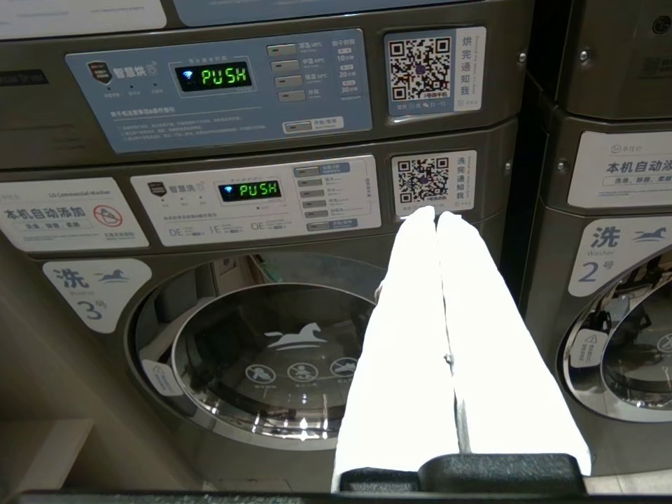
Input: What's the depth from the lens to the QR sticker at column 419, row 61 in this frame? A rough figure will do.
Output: around 46 centimeters
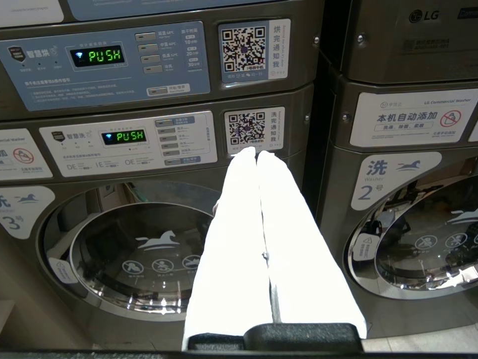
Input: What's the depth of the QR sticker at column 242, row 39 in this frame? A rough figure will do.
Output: around 46 centimeters
